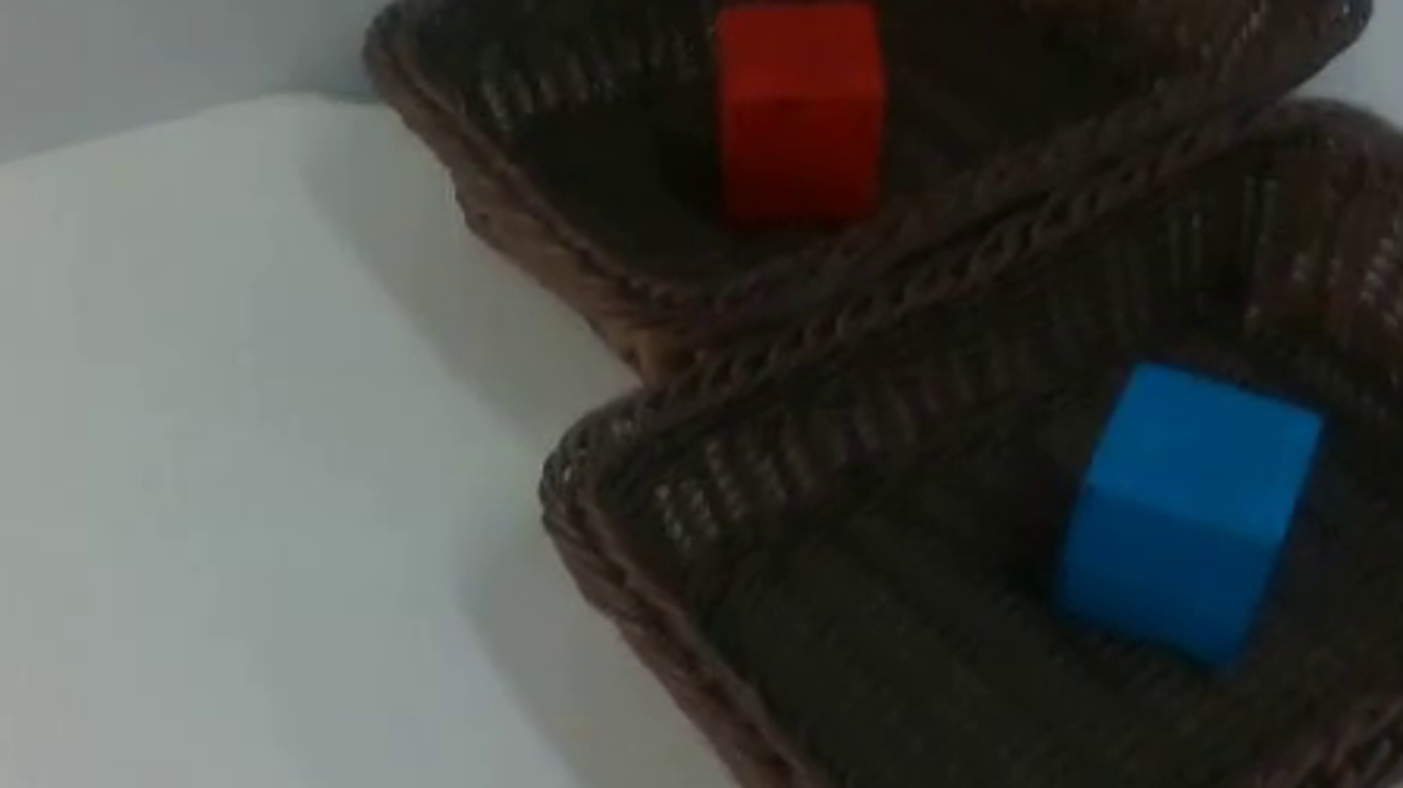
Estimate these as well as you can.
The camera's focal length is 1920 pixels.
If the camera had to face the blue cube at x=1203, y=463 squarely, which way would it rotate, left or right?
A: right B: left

A: right

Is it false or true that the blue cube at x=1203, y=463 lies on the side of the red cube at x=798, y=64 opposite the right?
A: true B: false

B: false

